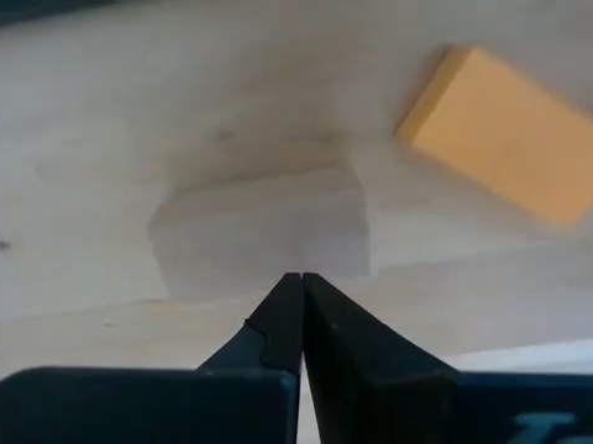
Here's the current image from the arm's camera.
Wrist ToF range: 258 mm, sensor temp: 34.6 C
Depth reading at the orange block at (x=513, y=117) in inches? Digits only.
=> 4.9
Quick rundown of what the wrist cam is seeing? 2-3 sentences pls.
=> Looking down at a pale, wood-grained surface with an orange block on the right and a pale, blocky shape that nearly blends into the surface near the middle. The dark gripper fingers stick in from the bottom edge. A dark strip also shows at the top left.
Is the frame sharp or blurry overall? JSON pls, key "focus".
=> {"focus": "blurry"}
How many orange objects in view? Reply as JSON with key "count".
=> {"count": 1}
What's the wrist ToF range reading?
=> The wrist ToF range reads 258 mm.
